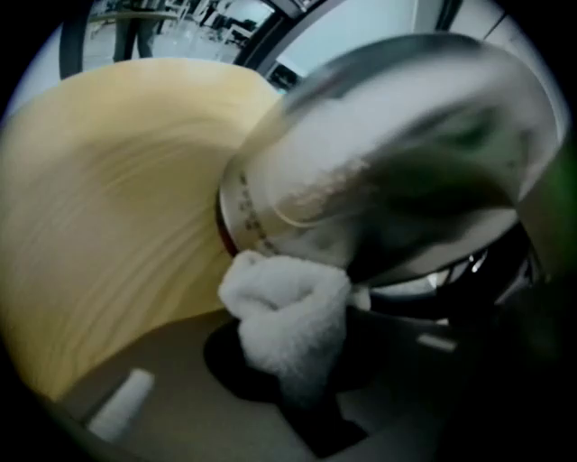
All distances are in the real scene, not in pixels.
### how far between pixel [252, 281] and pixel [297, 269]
30 millimeters

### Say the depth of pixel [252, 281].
83 millimeters

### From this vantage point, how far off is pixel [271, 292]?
80 millimeters

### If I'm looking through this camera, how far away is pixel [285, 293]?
79 millimeters

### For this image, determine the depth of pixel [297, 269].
81 millimeters

